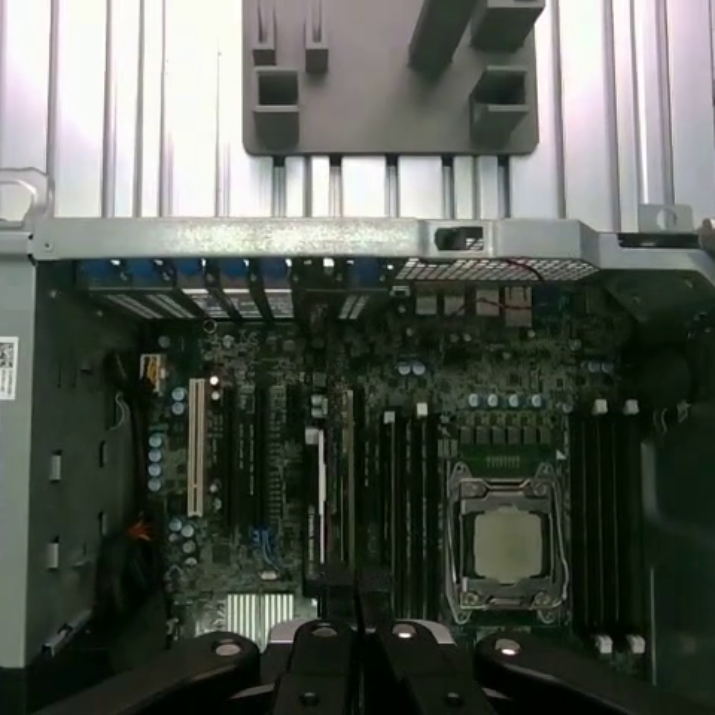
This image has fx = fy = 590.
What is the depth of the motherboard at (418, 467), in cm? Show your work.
Physical span ~ 27.5 cm
Opposite edges: (149, 481), (576, 459)
Apparent span = sqrt((576 - 149)**2 + (481 - 459)**2) = 428 px
Distance = focal length * physical span / apparent span = 590 * 27.5 / 428 = 37.9 cm
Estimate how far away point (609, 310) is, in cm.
39.2
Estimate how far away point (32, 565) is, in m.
0.239
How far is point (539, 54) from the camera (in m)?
0.424
